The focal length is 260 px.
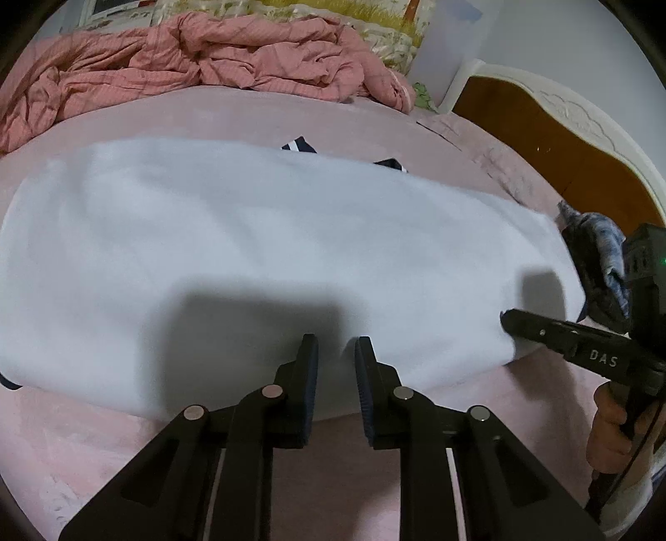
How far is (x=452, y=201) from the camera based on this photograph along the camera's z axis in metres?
0.214

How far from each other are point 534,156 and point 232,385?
1.207 m

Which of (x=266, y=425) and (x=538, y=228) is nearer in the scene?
(x=266, y=425)

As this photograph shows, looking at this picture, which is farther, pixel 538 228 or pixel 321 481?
pixel 538 228

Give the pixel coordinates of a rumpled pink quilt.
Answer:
(208, 63)

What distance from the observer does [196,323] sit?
0.334 feet

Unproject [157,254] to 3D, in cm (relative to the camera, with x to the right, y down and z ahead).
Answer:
(-8.7, -1.2, 10.7)

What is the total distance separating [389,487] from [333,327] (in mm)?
90

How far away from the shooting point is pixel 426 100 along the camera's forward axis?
1032 mm

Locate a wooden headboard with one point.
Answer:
[562,158]

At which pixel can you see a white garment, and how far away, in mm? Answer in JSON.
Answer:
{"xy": [267, 250], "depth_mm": 132}

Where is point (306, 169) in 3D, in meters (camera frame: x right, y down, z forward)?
(-0.020, -0.085, 0.187)

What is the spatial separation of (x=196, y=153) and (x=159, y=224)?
7.6cm

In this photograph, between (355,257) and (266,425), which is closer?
(266,425)

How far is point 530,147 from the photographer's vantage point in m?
0.724

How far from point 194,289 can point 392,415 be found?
0.325 feet

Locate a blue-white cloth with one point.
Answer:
(600, 258)

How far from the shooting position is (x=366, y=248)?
0.151m

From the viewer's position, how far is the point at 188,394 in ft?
0.289

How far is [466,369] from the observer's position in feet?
0.460

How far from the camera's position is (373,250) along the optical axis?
0.152m
